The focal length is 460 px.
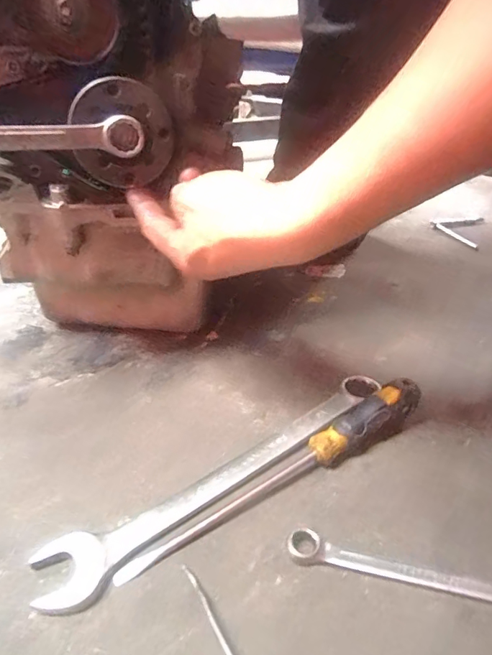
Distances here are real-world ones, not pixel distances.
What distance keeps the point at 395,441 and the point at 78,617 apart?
241 mm

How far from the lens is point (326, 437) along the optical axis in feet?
1.080

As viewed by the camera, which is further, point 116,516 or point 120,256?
point 120,256

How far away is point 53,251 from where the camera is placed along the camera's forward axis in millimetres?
410

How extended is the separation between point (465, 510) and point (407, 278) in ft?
1.164

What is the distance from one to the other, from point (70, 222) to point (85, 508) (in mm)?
213

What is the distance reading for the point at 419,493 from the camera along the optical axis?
311 millimetres

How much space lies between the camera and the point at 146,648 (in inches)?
9.30

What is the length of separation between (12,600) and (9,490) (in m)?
0.084

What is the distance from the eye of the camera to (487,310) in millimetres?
523

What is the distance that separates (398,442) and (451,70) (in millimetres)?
253

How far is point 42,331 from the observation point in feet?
1.672

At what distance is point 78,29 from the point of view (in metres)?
0.330

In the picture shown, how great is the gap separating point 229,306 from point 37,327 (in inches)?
8.38

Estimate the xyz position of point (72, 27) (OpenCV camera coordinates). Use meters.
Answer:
(-0.119, -0.206, 0.328)

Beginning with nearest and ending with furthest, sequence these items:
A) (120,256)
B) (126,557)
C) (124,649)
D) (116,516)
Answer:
(124,649), (126,557), (116,516), (120,256)

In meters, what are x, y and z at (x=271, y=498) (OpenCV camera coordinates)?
(0.018, 0.117, 0.308)

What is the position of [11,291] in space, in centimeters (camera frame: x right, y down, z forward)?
(-29.2, -4.5, 58.7)

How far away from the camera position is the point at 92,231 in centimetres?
37.5

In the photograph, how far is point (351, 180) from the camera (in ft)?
0.753

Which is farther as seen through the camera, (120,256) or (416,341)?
(416,341)

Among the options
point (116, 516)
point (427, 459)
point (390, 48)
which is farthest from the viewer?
point (390, 48)

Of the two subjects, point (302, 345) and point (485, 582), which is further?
point (302, 345)
